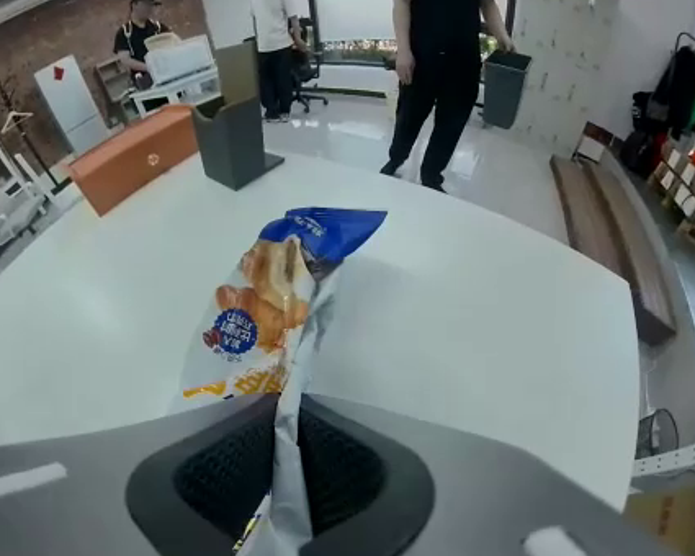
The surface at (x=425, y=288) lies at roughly 8.2 inches from the camera.
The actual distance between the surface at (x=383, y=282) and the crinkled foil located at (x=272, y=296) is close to 4.5 inches.
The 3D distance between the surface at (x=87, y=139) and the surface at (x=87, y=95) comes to 22.3 inches.
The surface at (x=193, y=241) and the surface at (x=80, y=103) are 146.9 inches apart.
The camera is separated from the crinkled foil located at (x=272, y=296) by 4.6 inches.
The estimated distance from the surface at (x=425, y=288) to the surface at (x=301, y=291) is 4.9 inches.
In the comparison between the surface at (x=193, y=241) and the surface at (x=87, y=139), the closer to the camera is the surface at (x=193, y=241).
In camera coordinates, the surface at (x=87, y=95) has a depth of 58.3 inches.
